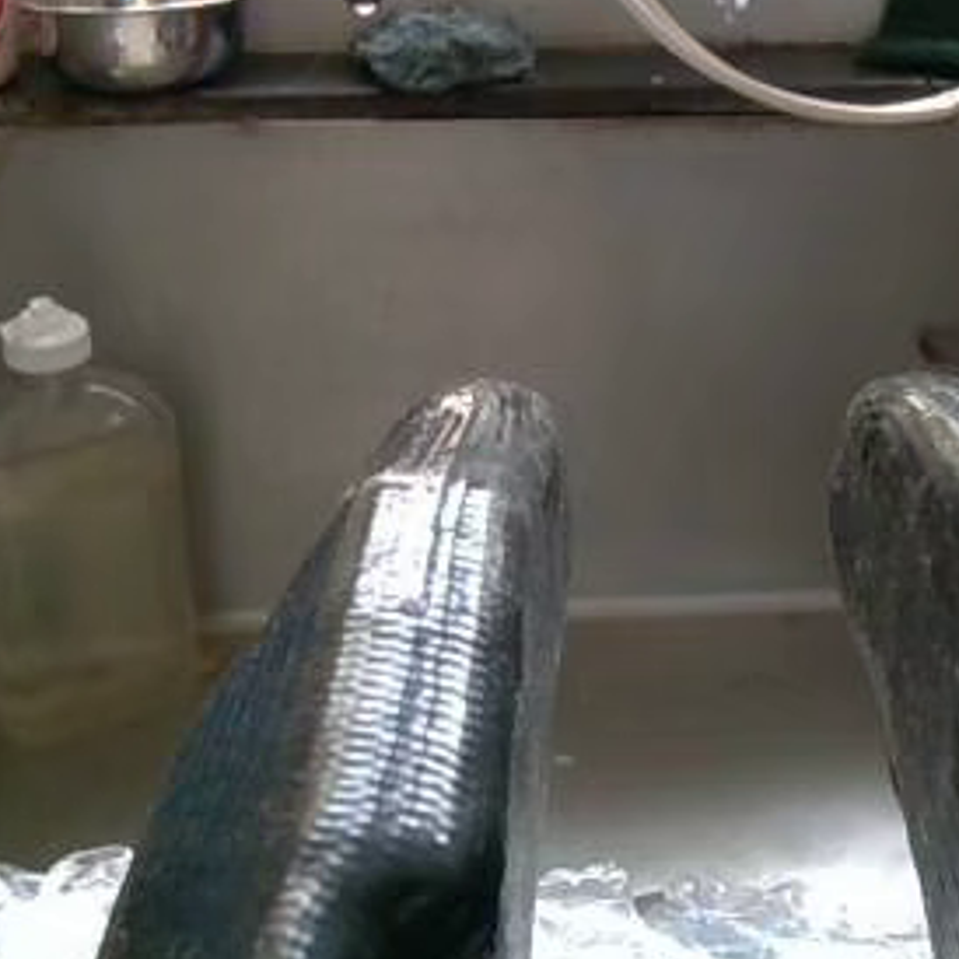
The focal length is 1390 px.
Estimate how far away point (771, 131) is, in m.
0.527
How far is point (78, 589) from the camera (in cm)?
50.8
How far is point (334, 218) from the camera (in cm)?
52.8
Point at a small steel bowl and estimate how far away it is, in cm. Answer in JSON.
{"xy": [141, 29], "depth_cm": 49.6}
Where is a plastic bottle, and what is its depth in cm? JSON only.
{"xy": [61, 467], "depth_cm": 48.9}
